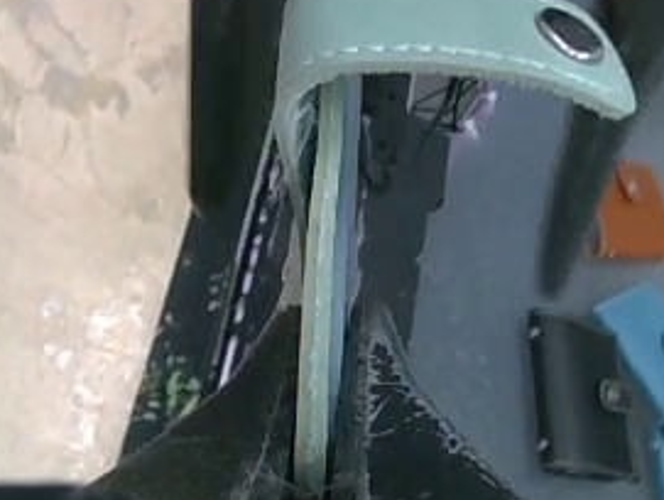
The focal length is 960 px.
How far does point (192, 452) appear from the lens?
8.9cm

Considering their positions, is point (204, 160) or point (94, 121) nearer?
point (204, 160)

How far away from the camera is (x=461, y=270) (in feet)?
2.031

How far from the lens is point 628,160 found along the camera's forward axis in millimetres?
777

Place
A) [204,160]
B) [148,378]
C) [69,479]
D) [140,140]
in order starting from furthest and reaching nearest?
1. [140,140]
2. [148,378]
3. [69,479]
4. [204,160]

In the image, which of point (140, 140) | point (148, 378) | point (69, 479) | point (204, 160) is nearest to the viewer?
point (204, 160)

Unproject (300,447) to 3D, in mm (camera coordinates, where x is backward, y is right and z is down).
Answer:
(-92, -3, 18)

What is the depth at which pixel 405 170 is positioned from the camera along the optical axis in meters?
0.618

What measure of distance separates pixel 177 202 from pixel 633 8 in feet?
1.293

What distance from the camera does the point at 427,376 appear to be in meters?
0.571

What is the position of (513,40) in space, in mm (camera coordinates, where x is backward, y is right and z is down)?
(-114, 22, -26)

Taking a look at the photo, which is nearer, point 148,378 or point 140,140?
point 148,378

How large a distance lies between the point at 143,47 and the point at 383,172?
0.168 metres

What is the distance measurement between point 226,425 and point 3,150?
40.4cm

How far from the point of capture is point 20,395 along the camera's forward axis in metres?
0.435

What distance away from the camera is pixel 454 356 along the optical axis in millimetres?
589

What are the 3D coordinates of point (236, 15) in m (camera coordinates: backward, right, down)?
(-0.156, -0.016, -0.039)

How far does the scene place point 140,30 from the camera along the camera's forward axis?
0.538 m

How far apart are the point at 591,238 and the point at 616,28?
567mm

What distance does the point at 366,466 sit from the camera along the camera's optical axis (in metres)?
0.085

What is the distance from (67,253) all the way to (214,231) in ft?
0.283

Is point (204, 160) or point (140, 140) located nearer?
point (204, 160)

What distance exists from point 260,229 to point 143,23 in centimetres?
13.5
